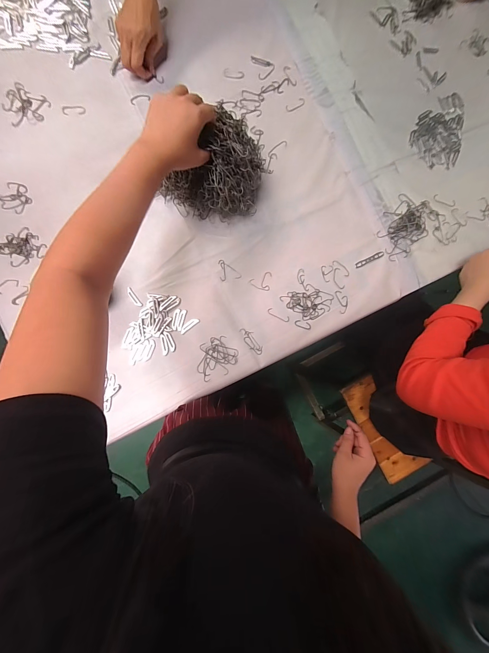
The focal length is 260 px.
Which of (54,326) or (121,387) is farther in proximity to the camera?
(121,387)

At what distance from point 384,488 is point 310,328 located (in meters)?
1.284

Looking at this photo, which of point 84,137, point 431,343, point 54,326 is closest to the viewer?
point 54,326

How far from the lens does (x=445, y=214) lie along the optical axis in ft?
1.797

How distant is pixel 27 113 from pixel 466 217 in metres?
0.914

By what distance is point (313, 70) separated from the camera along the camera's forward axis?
0.555m

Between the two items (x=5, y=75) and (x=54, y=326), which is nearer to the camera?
(x=54, y=326)

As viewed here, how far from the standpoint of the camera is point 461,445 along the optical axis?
0.455 m

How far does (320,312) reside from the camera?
0.515m

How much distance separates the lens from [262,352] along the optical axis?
501 millimetres

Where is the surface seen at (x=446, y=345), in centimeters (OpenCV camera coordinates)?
(34.5, 3.2, 44.5)

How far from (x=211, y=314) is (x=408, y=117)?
603 millimetres

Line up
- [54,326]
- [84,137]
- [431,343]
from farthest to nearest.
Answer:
[84,137]
[431,343]
[54,326]

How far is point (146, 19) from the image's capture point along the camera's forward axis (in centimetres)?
46.4

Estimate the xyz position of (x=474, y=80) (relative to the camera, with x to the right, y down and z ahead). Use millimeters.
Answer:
(512, -546, 580)

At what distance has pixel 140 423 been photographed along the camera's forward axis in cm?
46.6

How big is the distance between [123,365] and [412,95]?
828 mm

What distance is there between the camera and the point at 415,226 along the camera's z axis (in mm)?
532

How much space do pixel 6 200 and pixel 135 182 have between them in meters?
0.384

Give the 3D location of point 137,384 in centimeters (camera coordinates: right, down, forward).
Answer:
(-19.5, 10.6, 47.7)

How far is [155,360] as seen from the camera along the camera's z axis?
48.6cm

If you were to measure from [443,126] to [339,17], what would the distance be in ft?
1.085
